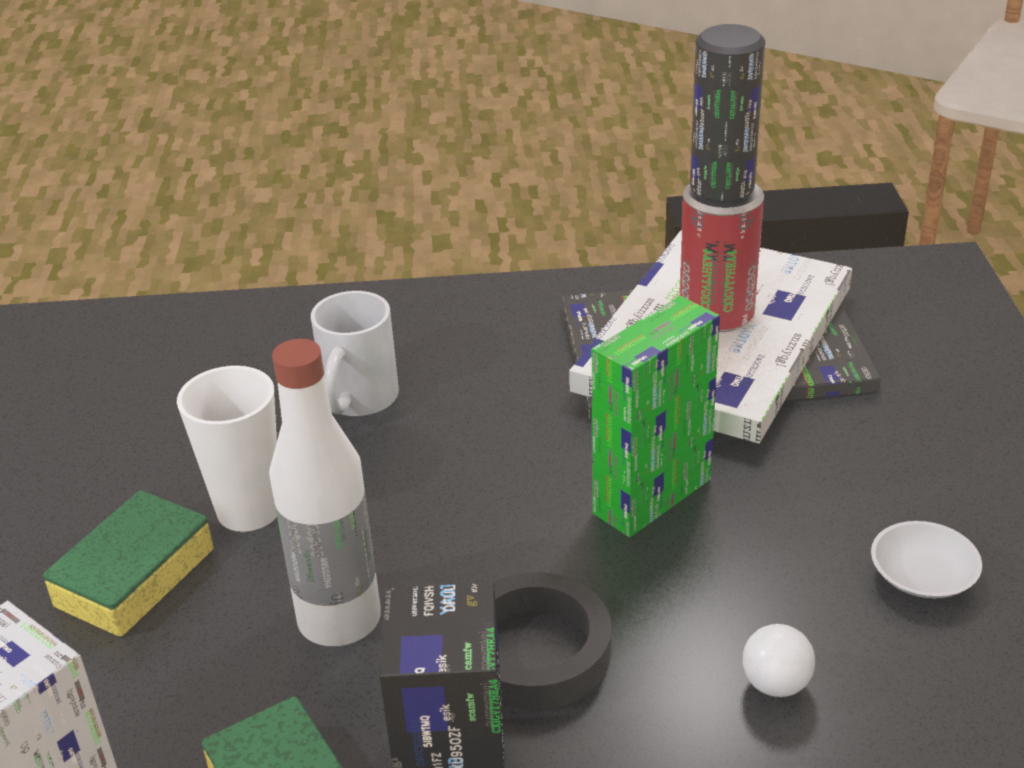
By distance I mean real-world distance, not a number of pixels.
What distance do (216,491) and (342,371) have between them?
0.16m

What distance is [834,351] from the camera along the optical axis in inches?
47.88

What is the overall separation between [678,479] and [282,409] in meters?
0.34

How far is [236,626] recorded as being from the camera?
1.00 meters

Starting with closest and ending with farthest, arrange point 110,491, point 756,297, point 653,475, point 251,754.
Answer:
point 251,754 < point 653,475 < point 110,491 < point 756,297

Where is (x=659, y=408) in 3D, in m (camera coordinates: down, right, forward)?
(0.018, 0.106, 1.010)

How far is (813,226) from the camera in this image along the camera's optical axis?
102.54 inches

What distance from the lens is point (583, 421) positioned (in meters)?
1.17

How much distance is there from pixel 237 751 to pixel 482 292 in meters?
0.58

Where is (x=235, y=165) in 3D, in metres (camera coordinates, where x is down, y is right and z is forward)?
(-0.512, -0.648, 3.290)

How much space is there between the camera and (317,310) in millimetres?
1177

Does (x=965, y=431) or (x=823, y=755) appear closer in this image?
(x=823, y=755)

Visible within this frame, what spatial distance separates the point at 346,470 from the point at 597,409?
0.20m

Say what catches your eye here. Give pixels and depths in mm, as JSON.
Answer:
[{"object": "mug", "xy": [356, 354], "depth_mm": 1154}, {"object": "sponge", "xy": [129, 562], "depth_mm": 1010}]

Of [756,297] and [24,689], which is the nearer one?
[24,689]

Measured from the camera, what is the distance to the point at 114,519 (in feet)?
3.44

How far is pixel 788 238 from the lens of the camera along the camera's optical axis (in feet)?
8.59

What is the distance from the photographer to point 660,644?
0.97 m
